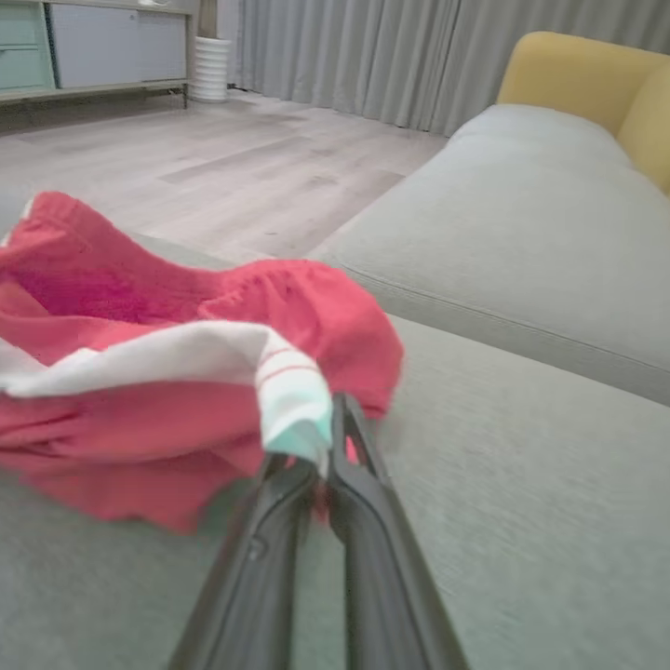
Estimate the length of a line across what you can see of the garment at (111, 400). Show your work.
Actual size: about 11.7 cm
Endpoints: (82, 510), (151, 254)
Size in pixels = sqrt((151 - 82)^2 + (510 - 254)^2) = 265 px
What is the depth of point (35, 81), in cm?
190.1
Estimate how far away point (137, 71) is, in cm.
235.0
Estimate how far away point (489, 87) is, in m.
3.05
